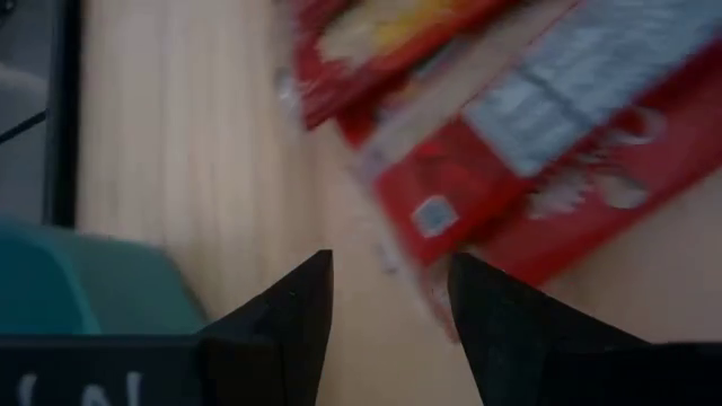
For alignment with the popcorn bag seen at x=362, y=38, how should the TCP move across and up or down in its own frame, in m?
Shift 0.011m left and 0.072m up.
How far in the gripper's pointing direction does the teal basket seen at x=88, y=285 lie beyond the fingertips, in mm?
The teal basket seen at x=88, y=285: 66mm.
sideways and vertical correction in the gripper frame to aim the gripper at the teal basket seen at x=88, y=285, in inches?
You'd move 6.1in left and 1.9in down.
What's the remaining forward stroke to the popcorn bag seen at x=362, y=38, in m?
0.107m in the pointing direction.
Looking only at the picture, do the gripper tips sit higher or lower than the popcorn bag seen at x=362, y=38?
In the picture, the gripper tips appear lower than the popcorn bag seen at x=362, y=38.
